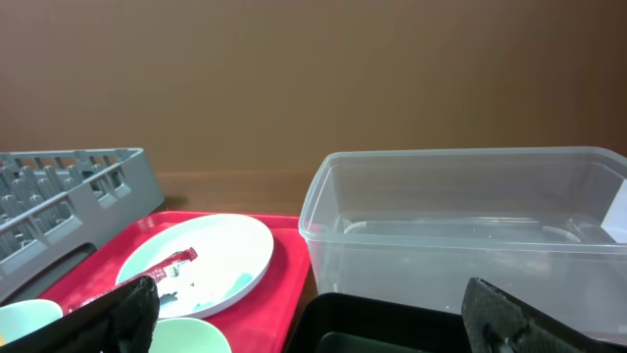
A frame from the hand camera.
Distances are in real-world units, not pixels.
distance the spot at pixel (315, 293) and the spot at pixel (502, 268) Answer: 17.7 cm
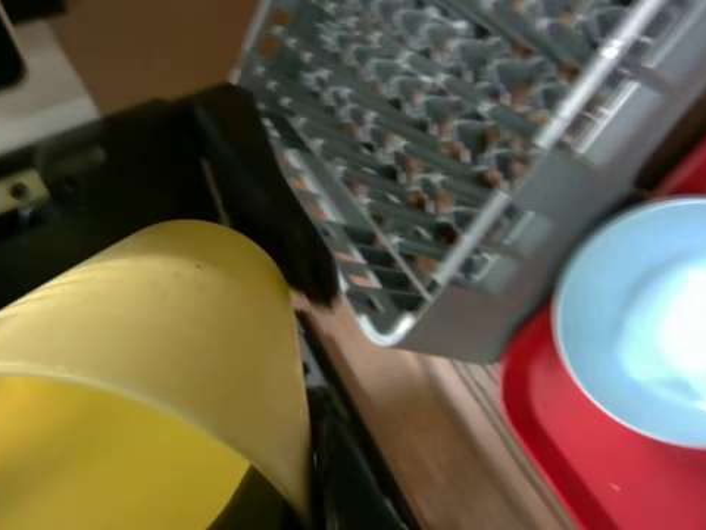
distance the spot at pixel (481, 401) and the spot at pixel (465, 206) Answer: 15.3 cm
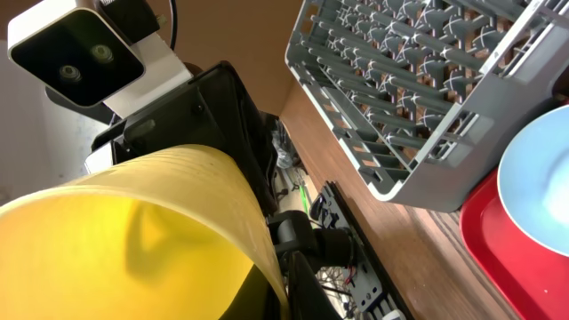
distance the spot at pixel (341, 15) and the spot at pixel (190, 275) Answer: 60.9 cm
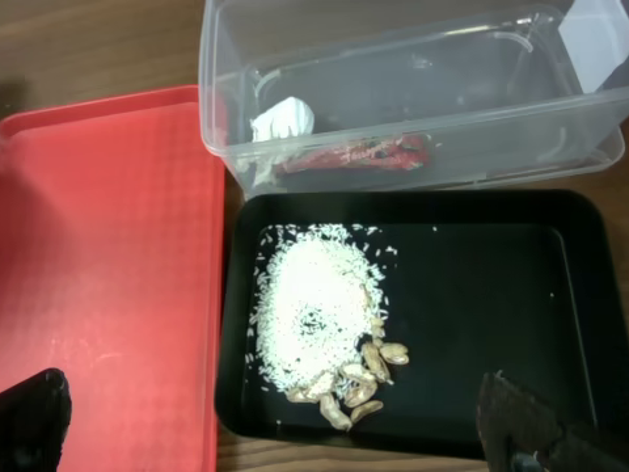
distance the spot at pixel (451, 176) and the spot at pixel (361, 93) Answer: 13.0 cm
